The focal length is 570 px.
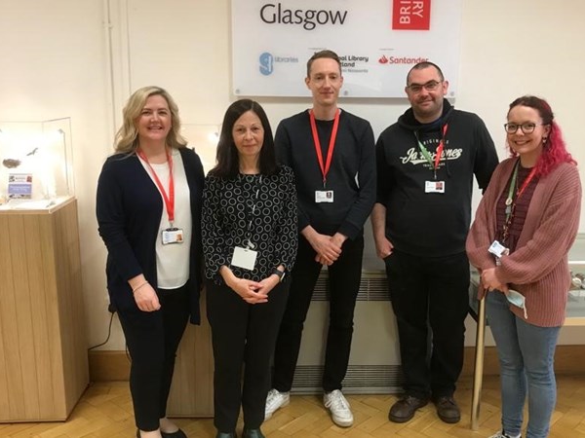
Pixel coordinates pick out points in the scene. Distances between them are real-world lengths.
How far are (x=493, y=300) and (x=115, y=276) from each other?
147 centimetres

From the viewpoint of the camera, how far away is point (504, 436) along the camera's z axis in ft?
7.81

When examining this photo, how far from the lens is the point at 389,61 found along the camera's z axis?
9.35ft

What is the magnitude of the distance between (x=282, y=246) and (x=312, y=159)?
45 cm

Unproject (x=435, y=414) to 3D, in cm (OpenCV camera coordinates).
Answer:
(70, 96, 277)

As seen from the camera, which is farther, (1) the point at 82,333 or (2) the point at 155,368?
(1) the point at 82,333

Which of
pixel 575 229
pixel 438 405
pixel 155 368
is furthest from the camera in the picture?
pixel 438 405

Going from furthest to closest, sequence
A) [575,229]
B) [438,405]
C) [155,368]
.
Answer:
[438,405]
[155,368]
[575,229]

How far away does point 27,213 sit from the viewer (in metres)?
2.53

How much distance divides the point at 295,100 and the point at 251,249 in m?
1.05

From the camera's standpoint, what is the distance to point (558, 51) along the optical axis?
2870 millimetres

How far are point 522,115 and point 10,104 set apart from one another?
239 centimetres

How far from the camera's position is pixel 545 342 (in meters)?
2.05

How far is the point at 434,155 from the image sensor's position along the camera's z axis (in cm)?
247

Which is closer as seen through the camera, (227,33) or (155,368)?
(155,368)

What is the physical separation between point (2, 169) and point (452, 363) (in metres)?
2.29

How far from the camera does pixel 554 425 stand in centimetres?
267

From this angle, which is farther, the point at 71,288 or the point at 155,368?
the point at 71,288

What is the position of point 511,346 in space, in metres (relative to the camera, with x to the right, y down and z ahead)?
(0.87, 0.50, 2.21)

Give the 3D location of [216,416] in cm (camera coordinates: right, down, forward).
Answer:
(-31, 83, 240)

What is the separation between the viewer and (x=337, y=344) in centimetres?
274

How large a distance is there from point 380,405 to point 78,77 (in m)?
2.23

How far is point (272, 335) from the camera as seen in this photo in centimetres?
230
